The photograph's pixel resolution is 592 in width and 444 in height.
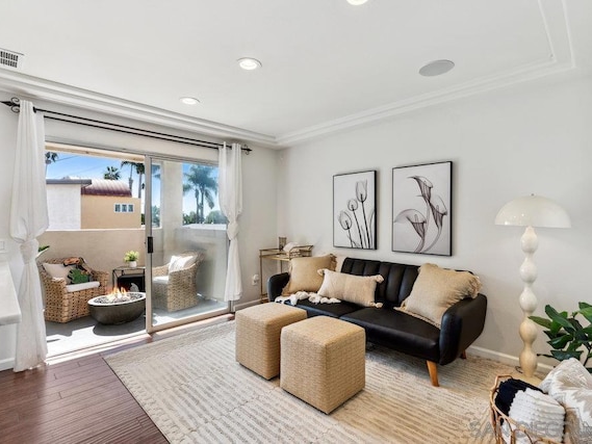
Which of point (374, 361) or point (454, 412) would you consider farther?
point (374, 361)

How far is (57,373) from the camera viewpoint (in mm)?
2684

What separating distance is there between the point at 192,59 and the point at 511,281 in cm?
327

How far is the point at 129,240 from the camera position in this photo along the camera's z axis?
5.64m

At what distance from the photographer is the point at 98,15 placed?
1.80 meters

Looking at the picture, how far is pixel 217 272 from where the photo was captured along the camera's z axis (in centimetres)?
437

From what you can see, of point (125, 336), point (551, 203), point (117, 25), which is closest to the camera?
point (117, 25)

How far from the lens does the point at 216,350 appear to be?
309 centimetres

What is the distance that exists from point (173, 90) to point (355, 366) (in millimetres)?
2883

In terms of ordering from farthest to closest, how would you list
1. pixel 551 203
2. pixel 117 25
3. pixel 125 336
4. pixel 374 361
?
pixel 125 336
pixel 374 361
pixel 551 203
pixel 117 25

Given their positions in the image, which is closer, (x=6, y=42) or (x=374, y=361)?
(x=6, y=42)

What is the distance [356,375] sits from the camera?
227 cm

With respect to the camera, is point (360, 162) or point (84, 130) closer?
point (84, 130)

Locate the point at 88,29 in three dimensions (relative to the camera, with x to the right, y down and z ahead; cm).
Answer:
(-131, -122, 194)

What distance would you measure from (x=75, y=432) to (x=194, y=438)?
2.57 ft

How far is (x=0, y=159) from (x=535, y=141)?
4.69 metres

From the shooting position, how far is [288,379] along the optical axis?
229cm

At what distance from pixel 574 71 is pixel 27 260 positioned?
4.82 m

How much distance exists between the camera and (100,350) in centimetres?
316

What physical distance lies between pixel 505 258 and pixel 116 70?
3.71 m

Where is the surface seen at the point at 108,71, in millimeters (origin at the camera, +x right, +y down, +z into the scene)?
(-1519, -1225, 2488)

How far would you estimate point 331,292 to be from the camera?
11.1ft

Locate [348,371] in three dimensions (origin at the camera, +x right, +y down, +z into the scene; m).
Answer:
(0.38, 1.08, 2.20)
